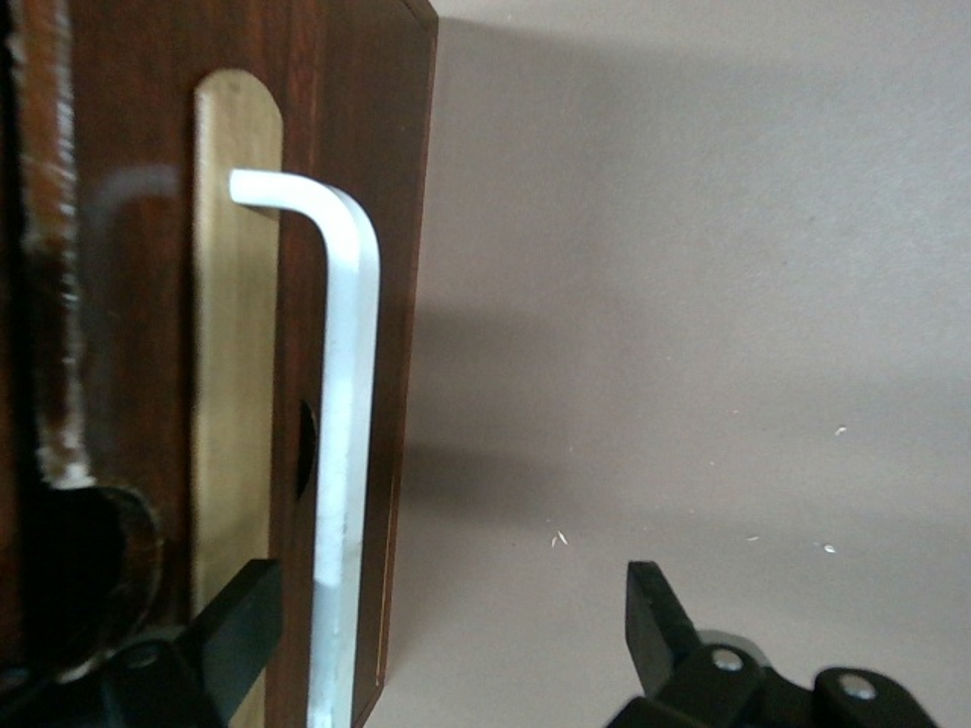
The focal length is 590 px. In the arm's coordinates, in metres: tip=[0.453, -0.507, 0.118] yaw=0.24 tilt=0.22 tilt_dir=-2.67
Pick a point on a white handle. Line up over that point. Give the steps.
White handle: at (345, 228)
Going straight down, the gripper lands at: (525, 460)
Error right in the picture ~ -0.012 m
Error up in the picture ~ 0.098 m
Picture right, in the arm's axes = (cos(yaw), sin(yaw)) = (cos(0.24), sin(0.24)) = (0.971, 0.238)
Picture up, in the arm's axes = (-sin(yaw), cos(yaw)) = (-0.238, 0.971)
Move = error right * picture right + error up * picture up = -0.012 * (0.971, 0.238) + 0.098 * (-0.238, 0.971) = (-0.035, 0.092) m
New position = tip + move = (0.453, -0.507) + (-0.035, 0.092) = (0.418, -0.415) m
Distance to move = sqrt((-0.035)**2 + 0.092**2) = 0.098 m
Already lined up (within 0.02 m)? 0.098 >= 0.02, so no
